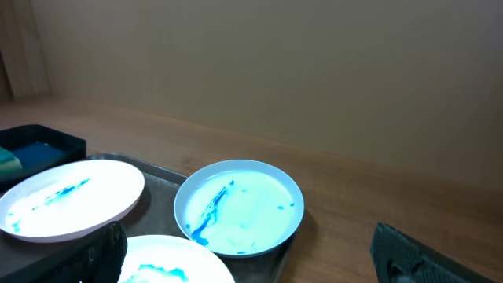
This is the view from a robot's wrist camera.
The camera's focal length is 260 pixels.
Is the plate at pixel x=240, y=200's width under 300 mm? True or false?
Answer: true
